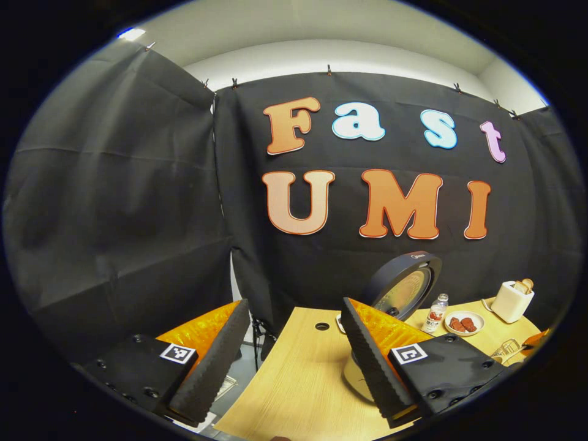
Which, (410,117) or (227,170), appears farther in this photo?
(227,170)

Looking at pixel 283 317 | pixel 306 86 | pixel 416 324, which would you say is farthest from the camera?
pixel 283 317

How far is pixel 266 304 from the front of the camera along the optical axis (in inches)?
41.60

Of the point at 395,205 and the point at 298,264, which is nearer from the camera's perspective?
the point at 395,205

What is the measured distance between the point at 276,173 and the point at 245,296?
2.541 feet

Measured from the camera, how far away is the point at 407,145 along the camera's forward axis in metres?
0.69

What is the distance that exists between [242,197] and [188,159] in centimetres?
34.5

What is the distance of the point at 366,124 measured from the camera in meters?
0.73

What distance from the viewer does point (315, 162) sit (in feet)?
2.66

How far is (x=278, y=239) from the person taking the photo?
36.82 inches

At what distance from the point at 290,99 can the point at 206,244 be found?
892 mm

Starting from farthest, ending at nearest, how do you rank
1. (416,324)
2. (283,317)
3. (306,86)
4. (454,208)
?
1. (283,317)
2. (306,86)
3. (454,208)
4. (416,324)

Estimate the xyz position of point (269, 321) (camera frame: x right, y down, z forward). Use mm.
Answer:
(-152, 723, 1072)

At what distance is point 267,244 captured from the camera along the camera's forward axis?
0.98 meters

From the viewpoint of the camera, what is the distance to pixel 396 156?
0.71 metres

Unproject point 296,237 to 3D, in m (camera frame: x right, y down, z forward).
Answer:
(0.010, 0.088, 0.893)

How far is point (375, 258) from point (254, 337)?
985 mm

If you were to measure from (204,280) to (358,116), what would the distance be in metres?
1.07

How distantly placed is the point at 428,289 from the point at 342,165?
0.62m

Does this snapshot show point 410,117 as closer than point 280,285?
Yes

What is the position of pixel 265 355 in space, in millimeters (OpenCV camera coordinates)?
(-208, 1123, 1102)

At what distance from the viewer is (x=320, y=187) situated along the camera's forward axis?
81.1cm

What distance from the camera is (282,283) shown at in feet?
3.27
